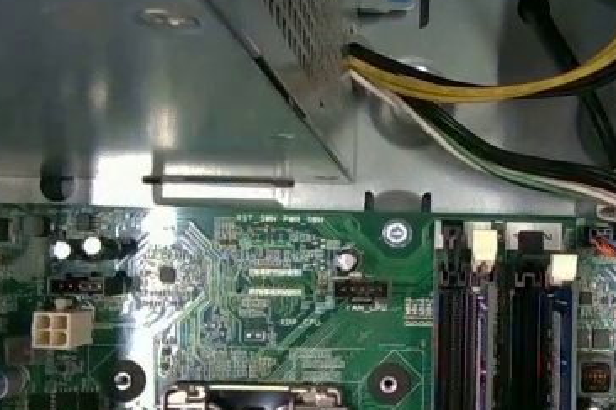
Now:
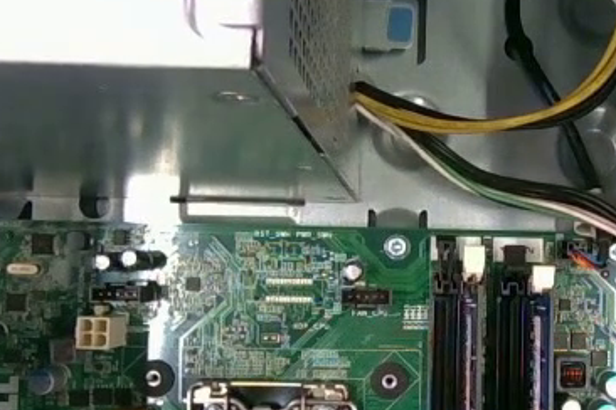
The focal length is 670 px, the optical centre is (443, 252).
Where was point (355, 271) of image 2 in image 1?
[350, 260]
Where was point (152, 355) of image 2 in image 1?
[121, 355]
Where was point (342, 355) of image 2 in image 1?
[335, 355]
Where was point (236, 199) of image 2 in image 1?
[217, 179]
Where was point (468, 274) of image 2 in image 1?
[478, 264]
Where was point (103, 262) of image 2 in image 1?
[63, 251]
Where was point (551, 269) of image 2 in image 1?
[572, 258]
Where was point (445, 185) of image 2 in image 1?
[451, 164]
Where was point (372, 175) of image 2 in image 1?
[370, 153]
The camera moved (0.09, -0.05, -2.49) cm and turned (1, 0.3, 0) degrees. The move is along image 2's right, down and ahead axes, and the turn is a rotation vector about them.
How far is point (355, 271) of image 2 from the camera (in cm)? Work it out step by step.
Same point in image 1: (350, 260)
Lens distortion: small
Corrected for the turn = (350, 260) rotated by (-1, -0.3, 0) degrees = (346, 272)
Parallax in x = 346 - 355 = -9 px, too small to triangulate
Estimated depth ≈ 21.5 cm
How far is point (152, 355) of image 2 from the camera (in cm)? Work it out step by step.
Same point in image 1: (121, 355)
Lens distortion: small
Corrected for the turn = (121, 355) rotated by (-1, -0.3, 0) degrees = (116, 367)
Parallax in x = 116 - 152 = -36 px
Pixels from centre = 116 - 443 = -327 px
Depth = (focal length · move right - pixels from centre · move ahead) / parallax = (670 · 0.09 - (-327) · (-2.49)) / (-36) = (60.3 - 814.23) / (-36) = -753.93 / (-36) = 20.9 cm
